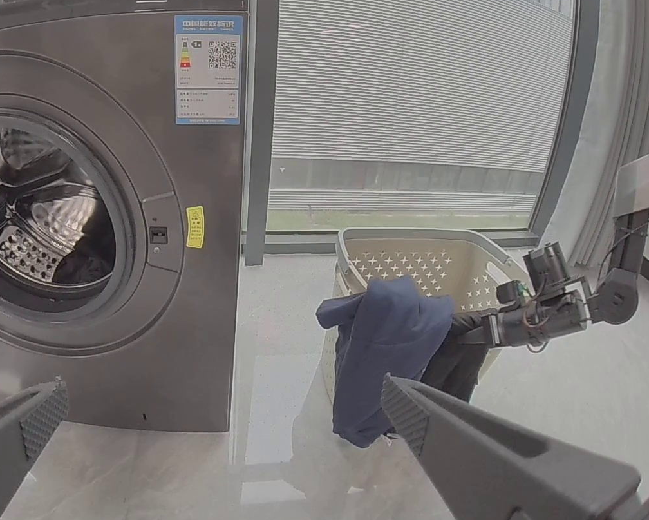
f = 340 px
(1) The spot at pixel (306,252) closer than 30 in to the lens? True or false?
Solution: False
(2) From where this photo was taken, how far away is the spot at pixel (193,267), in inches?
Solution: About 15.3 in
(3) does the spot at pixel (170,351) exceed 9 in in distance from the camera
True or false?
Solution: True
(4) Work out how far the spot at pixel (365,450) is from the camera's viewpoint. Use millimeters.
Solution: About 668 mm
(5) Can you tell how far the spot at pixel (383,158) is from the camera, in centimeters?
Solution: About 127.8 cm
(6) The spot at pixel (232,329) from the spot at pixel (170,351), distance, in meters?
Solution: About 0.105 m
